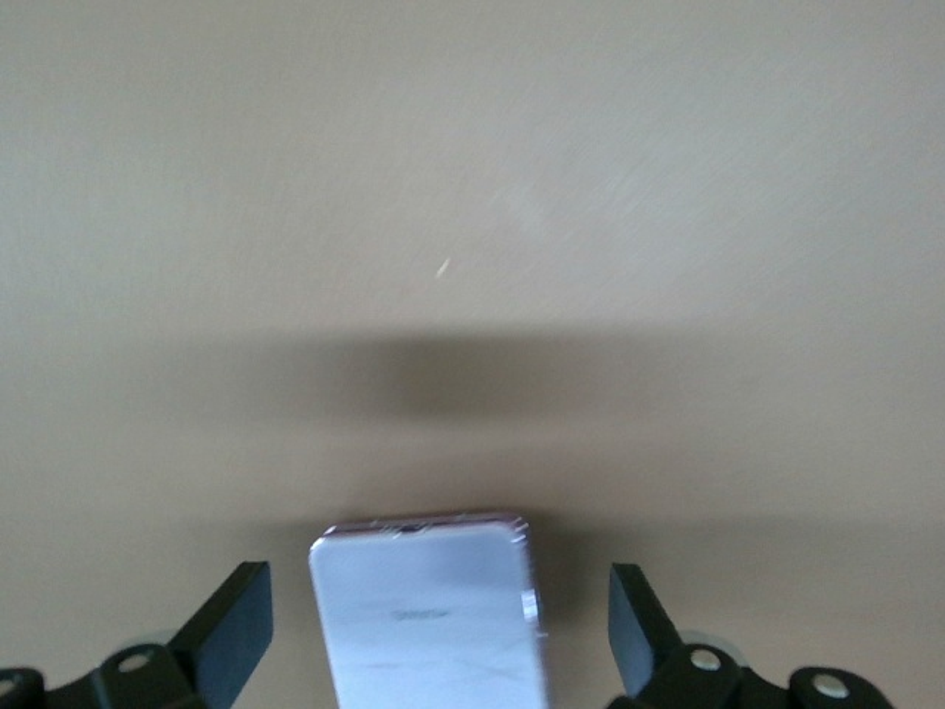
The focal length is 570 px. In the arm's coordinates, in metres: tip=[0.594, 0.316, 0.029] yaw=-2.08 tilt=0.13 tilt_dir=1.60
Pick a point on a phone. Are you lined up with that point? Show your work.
Phone: pixel (430, 622)
Spot straight below the gripper: (445, 564)
Gap right in the image ≈ -0.006 m
Gap up in the image ≈ -0.020 m
Image right, in the arm's axes = (cos(yaw), sin(yaw)) = (cos(-2.08), sin(-2.08)) = (-0.487, -0.873)
Image up, in the arm's axes = (-sin(yaw), cos(yaw)) = (0.873, -0.487)
Move = gap right × image right + gap up × image up = -0.006 × (-0.487, -0.873) + (-0.020) × (0.873, -0.487) = (-0.015, 0.015) m
Goal = tip + move = (0.594, 0.316) + (-0.015, 0.015) = (0.579, 0.331) m
Length of the move = √((-0.015)² + 0.015²) = 0.021 m
Lined up (within 0.02 m)? 0.021 ≥ 0.02, so no
